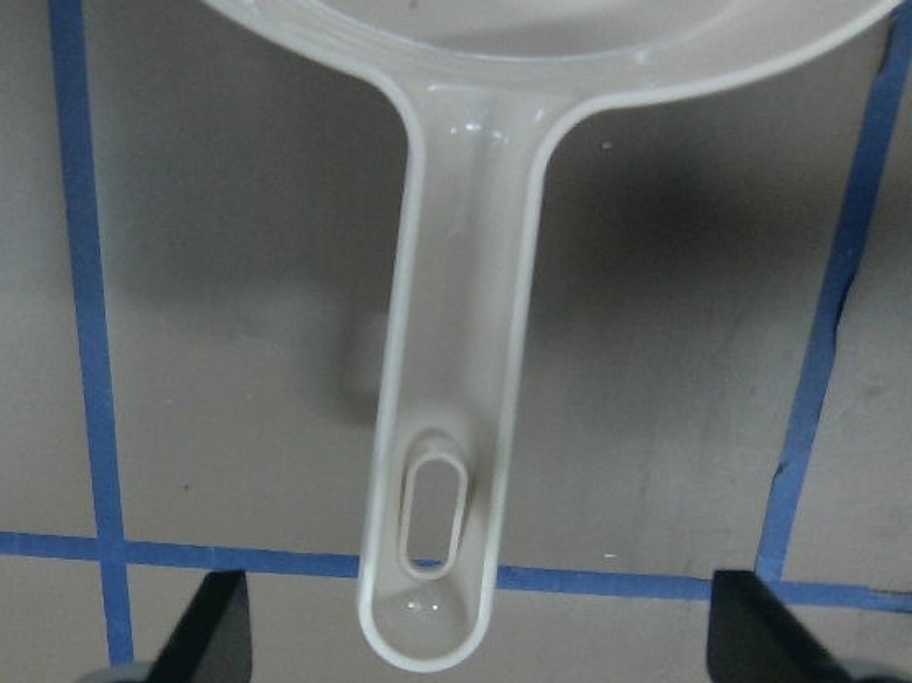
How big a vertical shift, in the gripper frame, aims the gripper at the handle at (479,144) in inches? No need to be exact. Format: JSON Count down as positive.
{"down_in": -4}
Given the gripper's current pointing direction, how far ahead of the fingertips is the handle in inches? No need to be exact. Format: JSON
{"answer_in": 3}
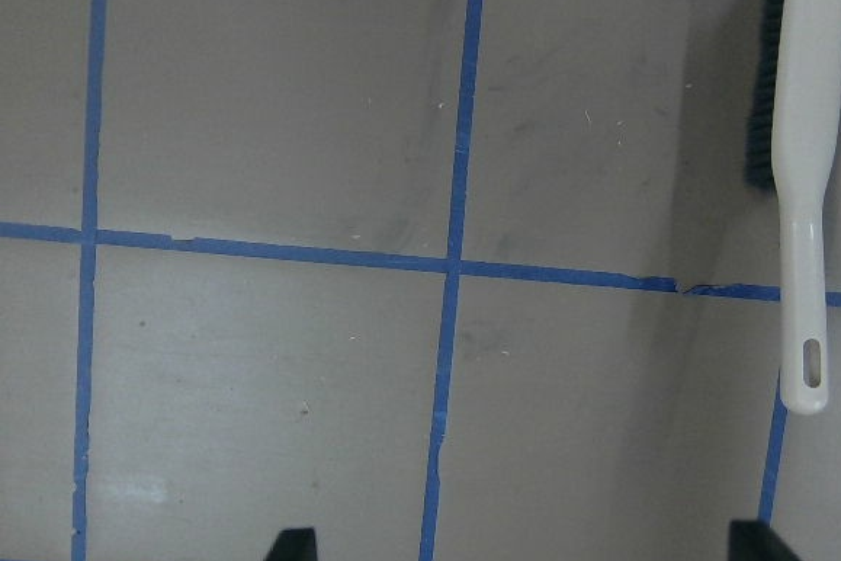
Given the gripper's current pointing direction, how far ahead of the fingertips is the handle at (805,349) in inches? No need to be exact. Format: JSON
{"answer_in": 9}
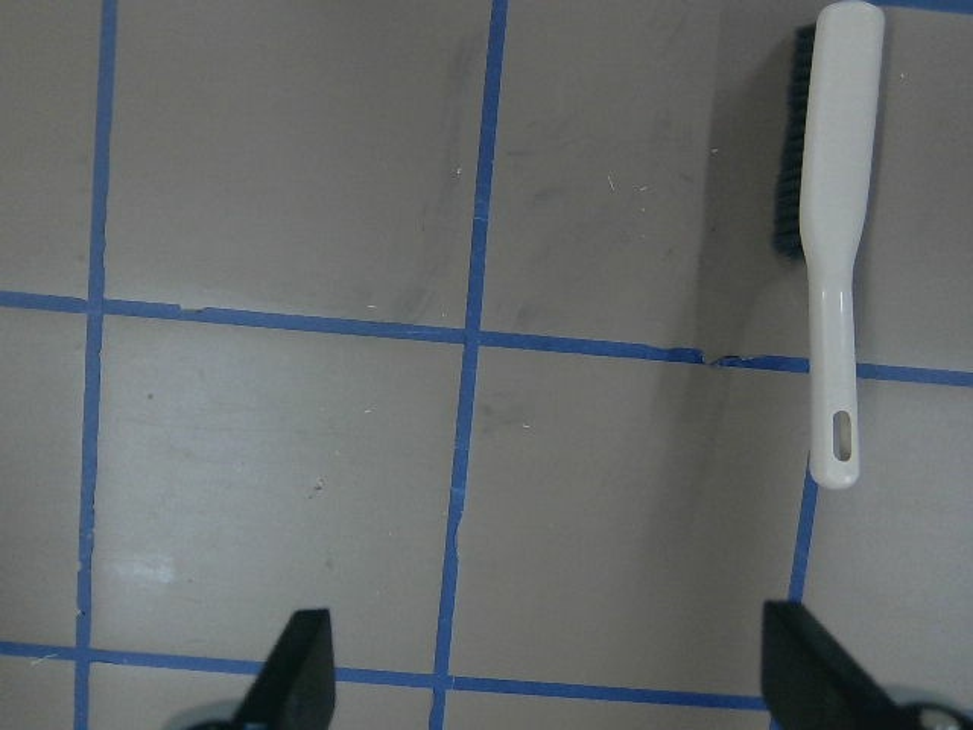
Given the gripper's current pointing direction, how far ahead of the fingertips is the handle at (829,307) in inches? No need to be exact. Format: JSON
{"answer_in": 10}
